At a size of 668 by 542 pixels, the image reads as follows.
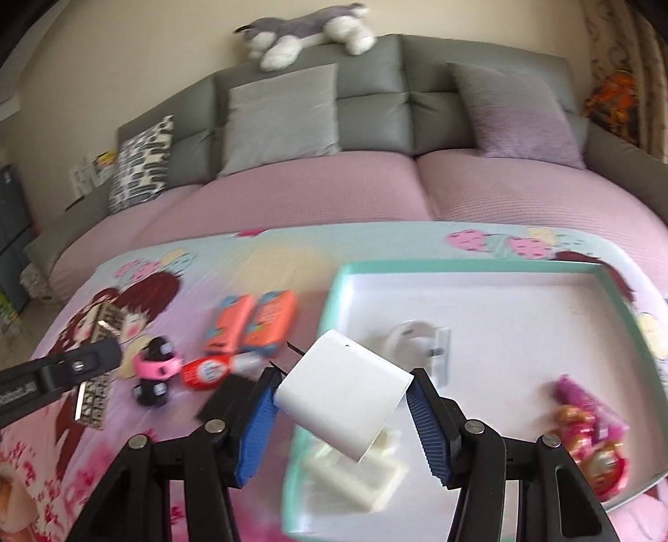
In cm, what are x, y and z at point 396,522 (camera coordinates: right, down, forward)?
(3.6, 14.5, 10.8)

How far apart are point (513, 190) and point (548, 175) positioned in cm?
20.7

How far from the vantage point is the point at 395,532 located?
0.102m

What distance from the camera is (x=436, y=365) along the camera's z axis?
161 mm

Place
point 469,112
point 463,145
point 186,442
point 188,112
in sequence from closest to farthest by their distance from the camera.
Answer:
point 186,442 → point 469,112 → point 463,145 → point 188,112

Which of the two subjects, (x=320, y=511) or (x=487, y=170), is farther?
(x=487, y=170)

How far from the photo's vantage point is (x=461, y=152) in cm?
71.3

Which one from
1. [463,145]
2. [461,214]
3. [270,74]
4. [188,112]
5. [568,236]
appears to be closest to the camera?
[568,236]

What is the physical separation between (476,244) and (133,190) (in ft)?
4.027

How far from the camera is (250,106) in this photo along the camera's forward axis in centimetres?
80.0

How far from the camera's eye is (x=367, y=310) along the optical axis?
0.250m

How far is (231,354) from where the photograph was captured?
226mm

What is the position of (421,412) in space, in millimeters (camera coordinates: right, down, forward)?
(33, 53, 90)

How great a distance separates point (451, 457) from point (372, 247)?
0.291m

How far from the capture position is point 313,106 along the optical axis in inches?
30.34

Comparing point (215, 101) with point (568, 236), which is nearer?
point (568, 236)

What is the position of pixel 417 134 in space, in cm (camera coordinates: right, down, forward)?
(28.2, -47.8, 84.2)

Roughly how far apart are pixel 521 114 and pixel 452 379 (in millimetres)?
846

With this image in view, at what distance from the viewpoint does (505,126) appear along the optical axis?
611 millimetres

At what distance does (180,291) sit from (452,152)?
79.4 cm

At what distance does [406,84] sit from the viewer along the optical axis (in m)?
0.835

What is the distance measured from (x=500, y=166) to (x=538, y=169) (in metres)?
0.122

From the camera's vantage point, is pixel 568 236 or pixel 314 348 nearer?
pixel 314 348
